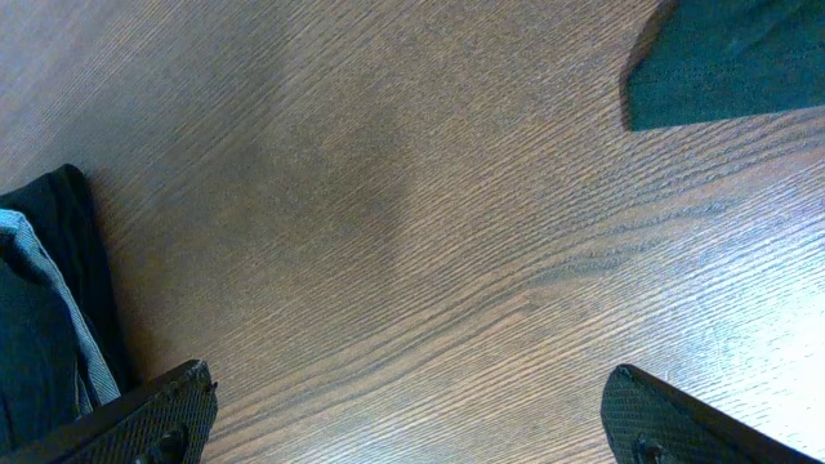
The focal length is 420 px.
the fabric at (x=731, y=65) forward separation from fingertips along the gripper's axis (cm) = 12.5
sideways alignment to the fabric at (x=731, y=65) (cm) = 14.1 right
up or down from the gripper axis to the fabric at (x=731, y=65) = up
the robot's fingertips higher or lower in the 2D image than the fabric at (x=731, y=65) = lower
